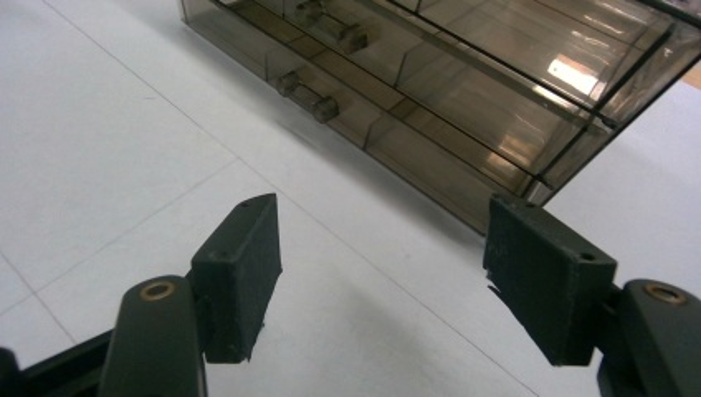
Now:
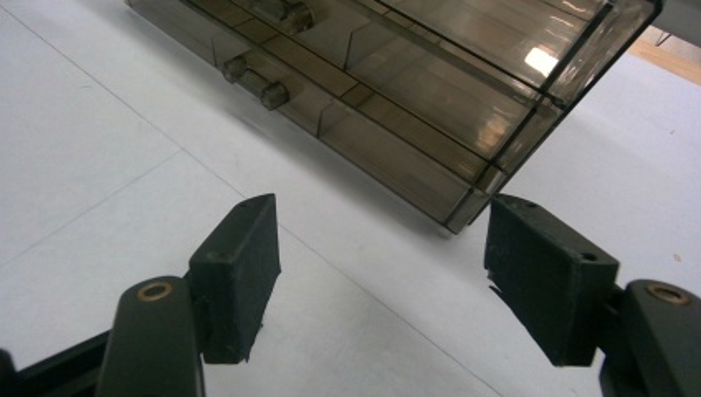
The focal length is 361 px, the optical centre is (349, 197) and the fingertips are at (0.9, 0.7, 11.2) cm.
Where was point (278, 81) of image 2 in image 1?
[329, 96]
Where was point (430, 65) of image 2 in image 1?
[475, 81]
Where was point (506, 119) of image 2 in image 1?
[555, 137]
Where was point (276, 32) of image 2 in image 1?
[325, 47]
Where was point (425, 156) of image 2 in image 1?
[470, 167]
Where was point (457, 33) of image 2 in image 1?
[503, 53]
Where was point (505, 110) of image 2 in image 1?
[554, 128]
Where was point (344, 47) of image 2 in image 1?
[397, 65]
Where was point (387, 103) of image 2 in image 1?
[433, 117]
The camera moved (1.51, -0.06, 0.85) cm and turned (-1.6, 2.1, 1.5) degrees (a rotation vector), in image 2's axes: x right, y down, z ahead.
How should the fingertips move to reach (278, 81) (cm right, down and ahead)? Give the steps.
In image 1: (329, 96)
Lens distortion: small
Corrected for the turn = (329, 96) rotated by (1.6, -2.1, -1.5) degrees = (313, 85)
Parallax in x = 313 − 278 = 35 px
Pixels from centre = 313 − 349 = -36 px
Depth = (focal length × move right − pixels from centre × move ahead) / parallax = (361 × 1.51 − (-36) × 0.85) / 35 = (545.11 − (-30.6)) / 35 = 575.71 / 35 = 16.4 cm
Right of the camera = (x − centre x) × depth / focal length = (278 − 349) × 16.4 / 361 = -3.2 cm
Down from the camera = (y − centre y) × depth / focal length = (81 − 197) × 16.4 / 361 = -5.3 cm
From the fingertips = (right, down, depth) − fingertips = (-3.2, -5.3, 16.4) − (0.9, 0.7, 11.2) = (-4.1, -6.0, 5.2) cm
Between the fingers? no
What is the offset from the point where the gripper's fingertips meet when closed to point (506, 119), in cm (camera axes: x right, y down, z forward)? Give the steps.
In image 1: (555, 137)
Lens distortion: small
Corrected for the turn = (555, 137) rotated by (1.6, -2.1, -1.5) degrees = (537, 123)
Parallax in x = 537 − 506 = 31 px
Pixels from centre = 537 − 349 = 188 px
Depth = (focal length × move right − pixels from centre × move ahead) / parallax = (361 × 1.51 − 188 × 0.85) / 31 = (545.11 − 159.8) / 31 = 385.31 / 31 = 12.4 cm
Right of the camera = (x − centre x) × depth / focal length = (506 − 349) × 12.4 / 361 = 5.4 cm
Down from the camera = (y − centre y) × depth / focal length = (119 − 197) × 12.4 / 361 = -2.7 cm
From the fingertips = (right, down, depth) − fingertips = (5.4, -2.7, 12.4) − (0.9, 0.7, 11.2) = (4.5, -3.4, 1.2) cm
Between the fingers? no
